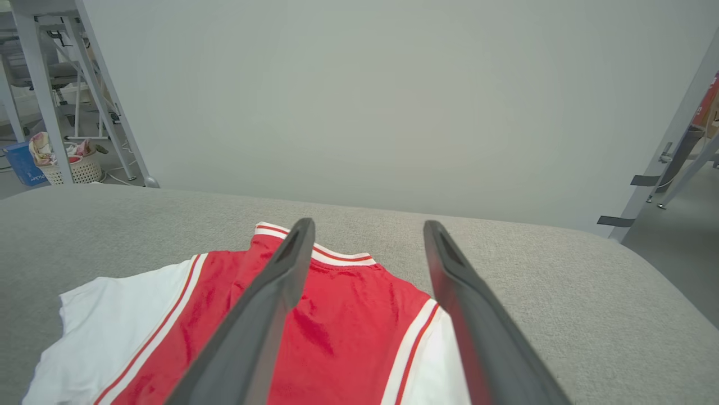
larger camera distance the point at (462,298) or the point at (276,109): the point at (276,109)
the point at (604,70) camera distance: 43 cm
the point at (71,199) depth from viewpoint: 45 cm
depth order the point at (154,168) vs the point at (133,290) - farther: the point at (154,168)
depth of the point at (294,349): 21 cm
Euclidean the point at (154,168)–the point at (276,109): 46 cm
